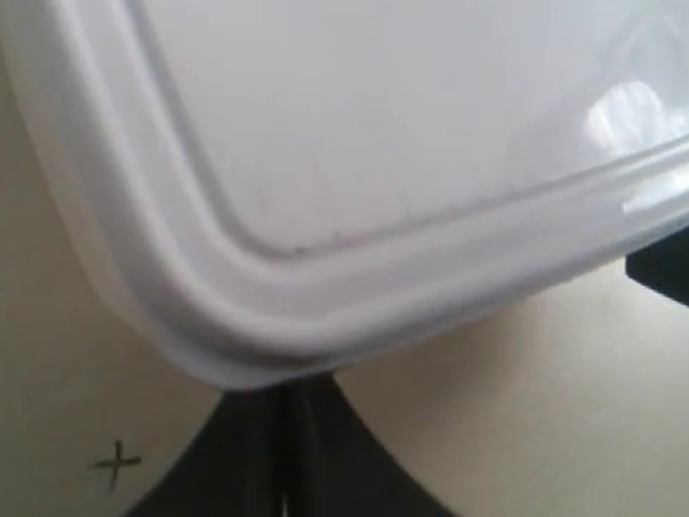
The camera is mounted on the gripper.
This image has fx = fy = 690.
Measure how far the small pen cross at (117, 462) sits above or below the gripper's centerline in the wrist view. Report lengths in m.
down 0.028
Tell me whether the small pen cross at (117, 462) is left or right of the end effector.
left
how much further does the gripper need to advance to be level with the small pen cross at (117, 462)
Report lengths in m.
0.019
